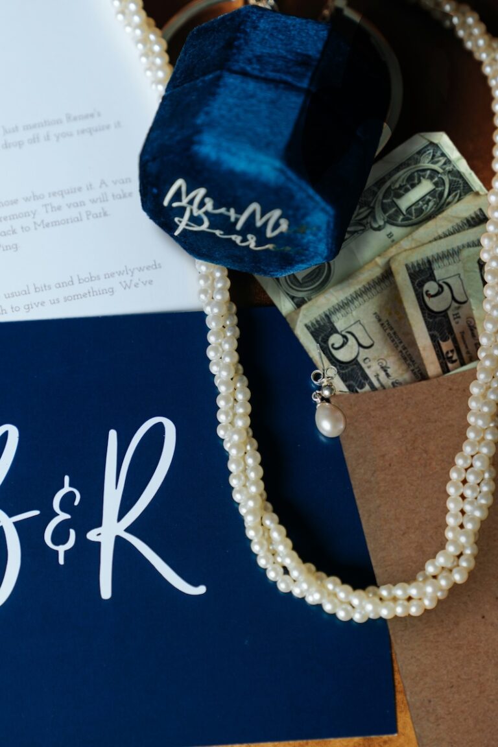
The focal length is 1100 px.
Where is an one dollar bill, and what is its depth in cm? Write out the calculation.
Pixel: (385, 214)
Edge pixels: (280, 308), (457, 151)
Apparent size = sqrt((457 - 280)^2 + (308 - 151)^2) = 237 px
Physical size: about 6.7 cm
Depth = focal length * physical size / apparent size = 1100 * 6.7 / 237 = 31.1 cm
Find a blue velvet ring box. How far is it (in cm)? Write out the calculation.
Pixel: (266, 141)
Edge pixels: (205, 259), (321, 24)
Apparent size = sqrt((321 - 205)^2 + (259 - 24)^2) = 262 px
Physical size: about 6.4 cm
Depth = focal length * physical size / apparent size = 1100 * 6.4 / 262 = 26.9 cm
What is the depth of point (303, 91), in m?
0.26
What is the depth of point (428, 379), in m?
0.30
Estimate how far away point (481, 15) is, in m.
0.33
